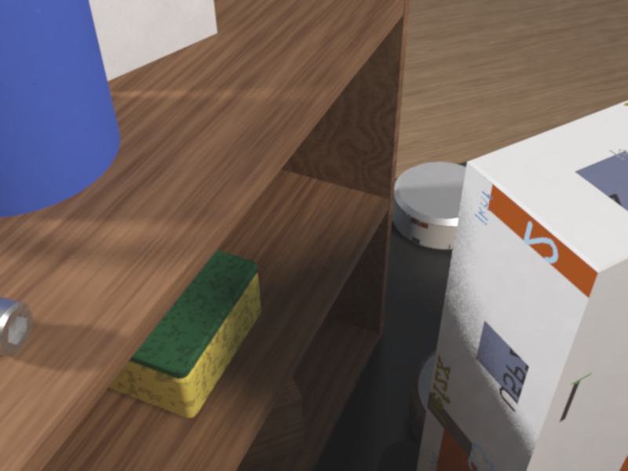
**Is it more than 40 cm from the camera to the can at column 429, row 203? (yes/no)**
yes

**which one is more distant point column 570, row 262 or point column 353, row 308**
point column 353, row 308

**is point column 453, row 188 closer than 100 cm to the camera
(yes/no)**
yes

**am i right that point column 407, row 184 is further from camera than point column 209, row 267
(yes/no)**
yes

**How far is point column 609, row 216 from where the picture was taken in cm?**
20.5 cm

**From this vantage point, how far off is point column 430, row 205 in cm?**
61.3 cm

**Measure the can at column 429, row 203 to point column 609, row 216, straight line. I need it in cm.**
41.0 cm

